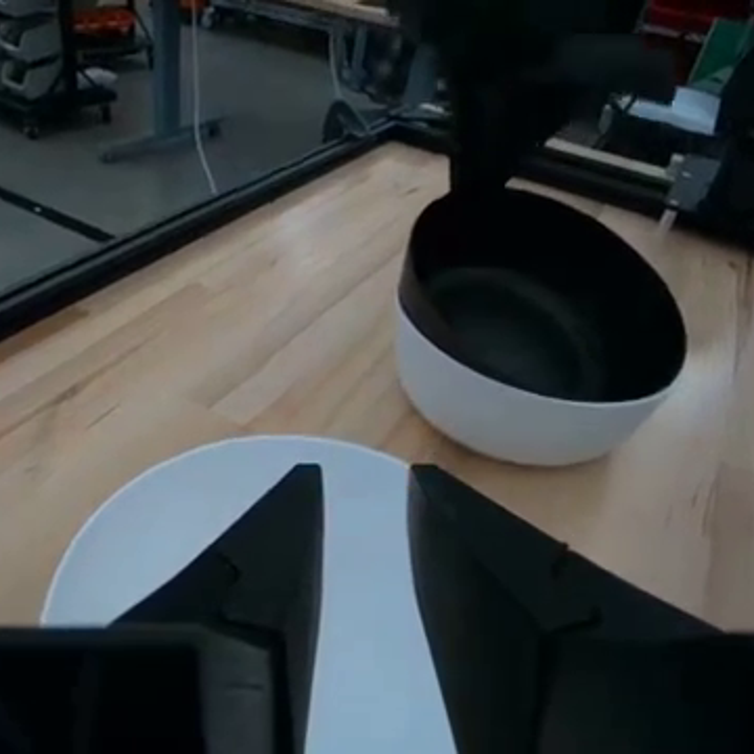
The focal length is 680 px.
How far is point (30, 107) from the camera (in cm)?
308.6
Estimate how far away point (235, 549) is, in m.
0.074
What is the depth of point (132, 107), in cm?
355.9
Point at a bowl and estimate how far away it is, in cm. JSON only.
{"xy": [539, 313], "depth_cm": 41.5}
